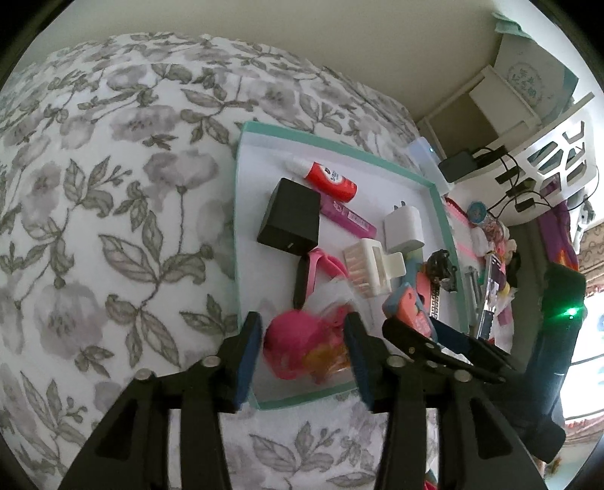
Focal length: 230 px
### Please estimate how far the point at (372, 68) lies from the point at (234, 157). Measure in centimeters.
44.2

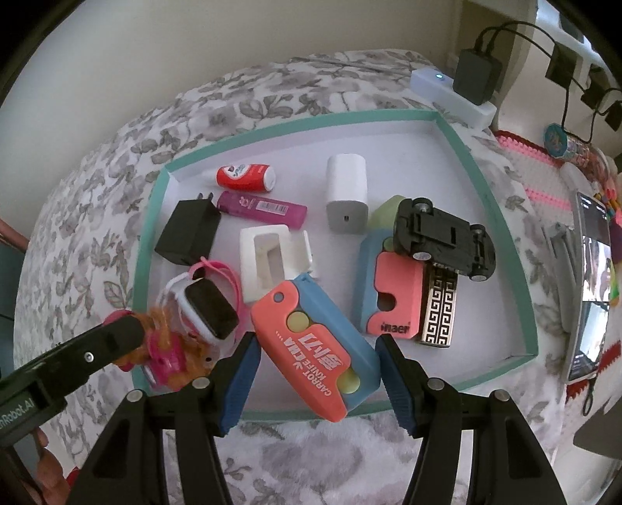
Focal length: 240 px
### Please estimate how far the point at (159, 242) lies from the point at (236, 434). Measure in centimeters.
16.1

